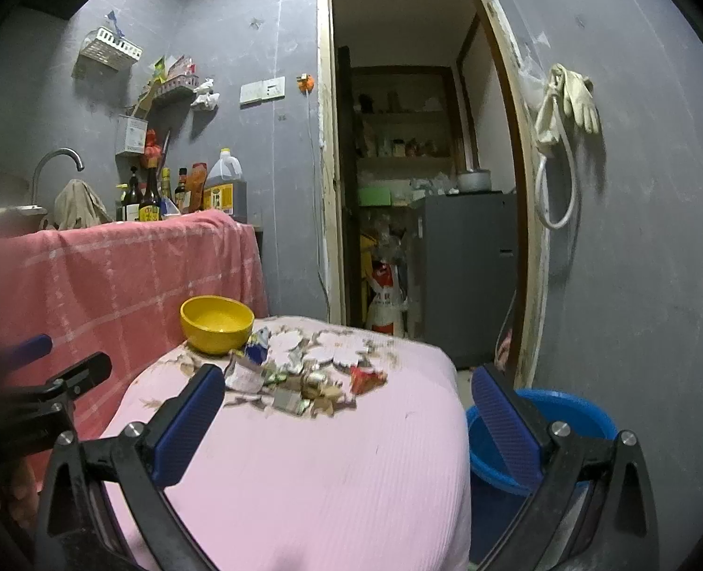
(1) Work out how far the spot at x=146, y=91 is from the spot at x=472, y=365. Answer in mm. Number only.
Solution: 1929
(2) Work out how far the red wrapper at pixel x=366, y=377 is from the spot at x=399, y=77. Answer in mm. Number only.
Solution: 2395
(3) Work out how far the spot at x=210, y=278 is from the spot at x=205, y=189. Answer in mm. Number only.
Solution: 352
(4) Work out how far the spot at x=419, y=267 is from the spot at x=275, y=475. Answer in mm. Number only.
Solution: 1256
